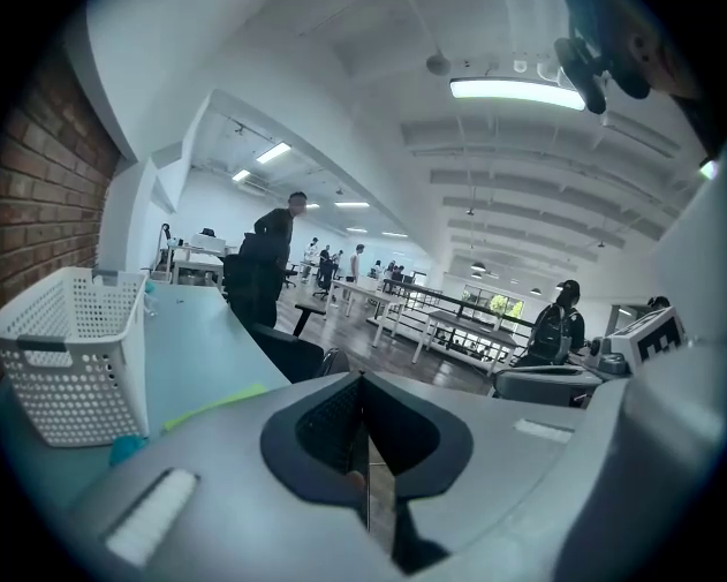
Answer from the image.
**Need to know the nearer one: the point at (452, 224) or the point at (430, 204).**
the point at (430, 204)

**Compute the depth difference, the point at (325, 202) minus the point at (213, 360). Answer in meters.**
4.51 m

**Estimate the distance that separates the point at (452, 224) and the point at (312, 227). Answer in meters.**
4.46 m

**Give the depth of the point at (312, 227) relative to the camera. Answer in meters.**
4.96 m

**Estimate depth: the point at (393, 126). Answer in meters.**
2.03 m

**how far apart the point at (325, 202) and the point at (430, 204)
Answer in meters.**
3.06 m

